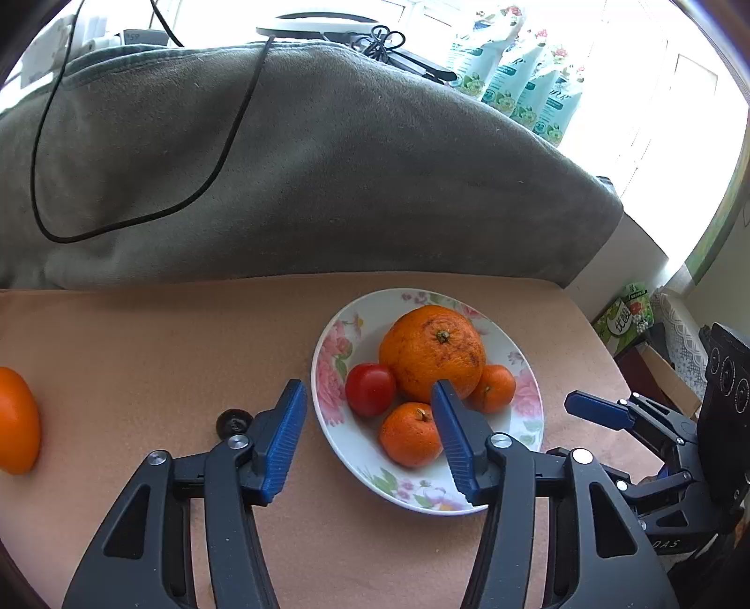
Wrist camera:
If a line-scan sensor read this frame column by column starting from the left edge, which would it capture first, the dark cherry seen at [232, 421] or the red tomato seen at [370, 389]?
The dark cherry
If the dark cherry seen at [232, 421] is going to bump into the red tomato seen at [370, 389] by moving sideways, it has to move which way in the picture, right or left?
Right
